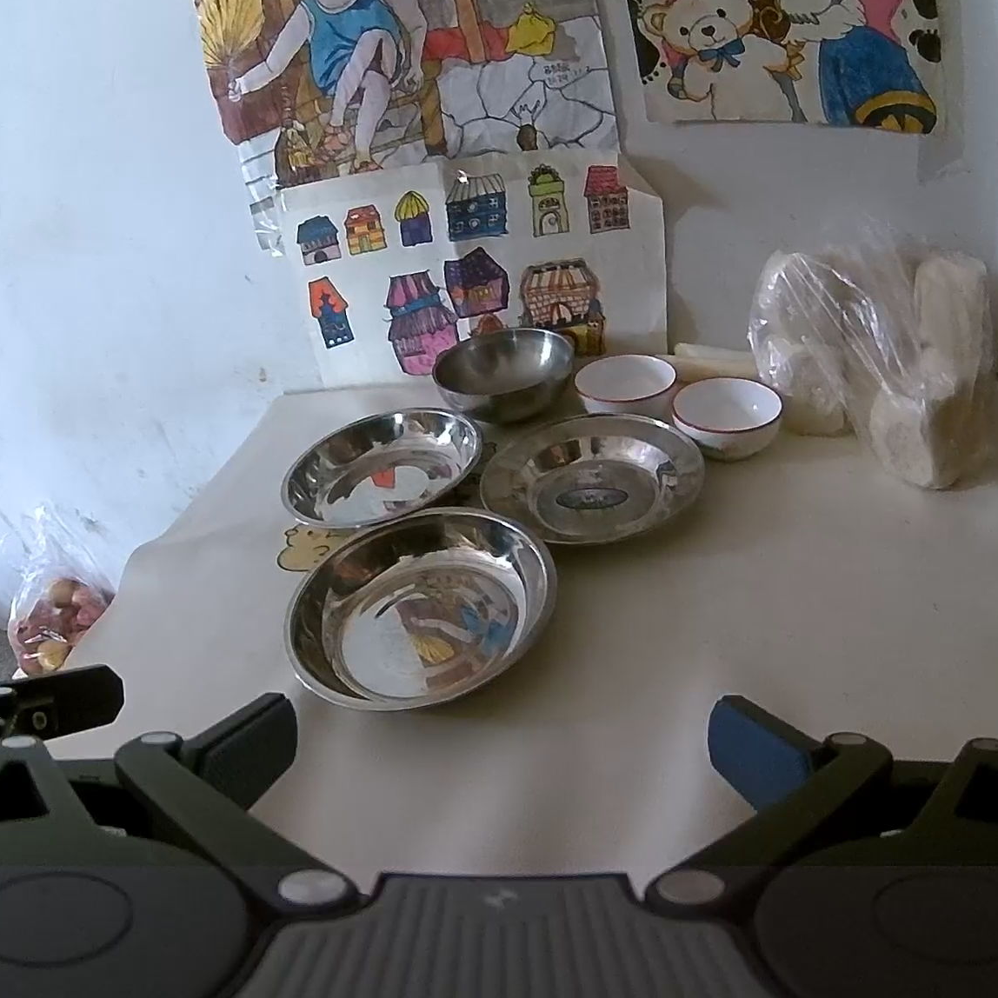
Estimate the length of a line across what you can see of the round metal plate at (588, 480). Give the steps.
Actual size ≈ 16.0 cm
Edges: (482, 480), (702, 480)
Size in the image = 702 - 482 = 220 px
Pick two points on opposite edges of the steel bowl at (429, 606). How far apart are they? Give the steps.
Actual size ≈ 16.7 cm
Edges: (289, 657), (553, 565)
Size in the image = √((553 - 289)² + (657 - 565)²) = 280 px
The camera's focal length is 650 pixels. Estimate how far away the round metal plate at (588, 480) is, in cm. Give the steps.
Distance from the camera = focal length · actual size / size in the image = 650 · 16.0 / 220 = 47.3 cm
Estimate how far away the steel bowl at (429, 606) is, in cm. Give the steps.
Distance from the camera = focal length · actual size / size in the image = 650 · 16.7 / 280 = 38.8 cm
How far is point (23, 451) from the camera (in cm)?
95.2
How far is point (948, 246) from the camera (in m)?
0.431
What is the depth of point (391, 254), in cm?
59.1
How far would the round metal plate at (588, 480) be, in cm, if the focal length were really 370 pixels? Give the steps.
Distance from the camera = focal length · actual size / size in the image = 370 · 16.0 / 220 = 26.9 cm
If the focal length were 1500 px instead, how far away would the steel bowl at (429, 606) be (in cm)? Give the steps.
Distance from the camera = focal length · actual size / size in the image = 1500 · 16.7 / 280 = 89.5 cm
